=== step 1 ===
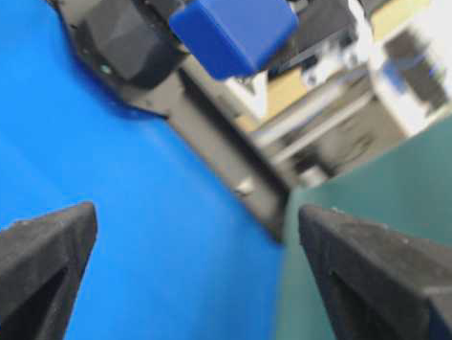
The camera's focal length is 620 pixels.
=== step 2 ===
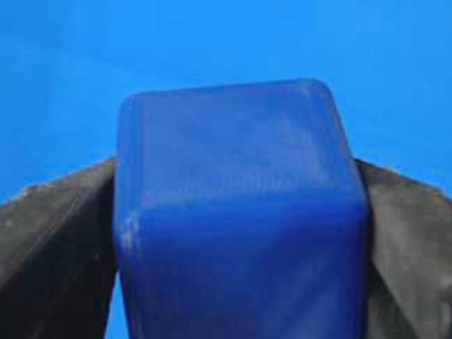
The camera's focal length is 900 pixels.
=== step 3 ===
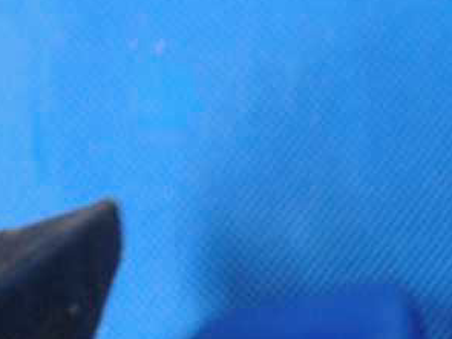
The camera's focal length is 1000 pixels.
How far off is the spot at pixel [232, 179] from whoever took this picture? 19.2 cm
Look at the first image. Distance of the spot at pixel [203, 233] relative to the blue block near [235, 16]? 48.9 cm
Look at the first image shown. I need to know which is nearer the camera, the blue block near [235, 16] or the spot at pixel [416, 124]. The blue block near [235, 16]
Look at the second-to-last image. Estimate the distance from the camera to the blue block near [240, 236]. 11.5 cm
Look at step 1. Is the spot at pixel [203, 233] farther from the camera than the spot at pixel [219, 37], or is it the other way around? The spot at pixel [203, 233]
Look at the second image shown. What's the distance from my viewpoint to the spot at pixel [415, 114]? 58.0 cm
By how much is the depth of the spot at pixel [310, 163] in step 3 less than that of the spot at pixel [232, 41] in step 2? 39.6 cm
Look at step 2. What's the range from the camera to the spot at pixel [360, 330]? 12.8 cm
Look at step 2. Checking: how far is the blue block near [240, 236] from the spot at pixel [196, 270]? 0.8 cm
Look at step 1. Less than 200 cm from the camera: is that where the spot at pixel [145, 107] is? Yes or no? Yes
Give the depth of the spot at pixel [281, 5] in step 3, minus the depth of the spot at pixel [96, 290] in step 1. -36.1 cm
